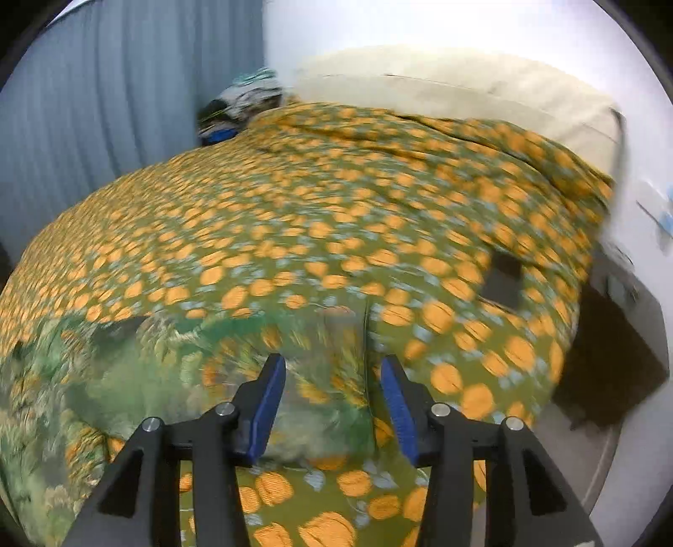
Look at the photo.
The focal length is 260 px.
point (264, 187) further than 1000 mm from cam no
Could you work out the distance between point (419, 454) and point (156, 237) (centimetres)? Between point (419, 454) and point (156, 237), the distance is 70.9 cm.
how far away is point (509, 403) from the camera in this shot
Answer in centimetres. The camera is separated from point (509, 403) by 22.9 cm.
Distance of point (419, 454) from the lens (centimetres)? In this image, the depth of point (419, 454) is roughly 6.4 cm.
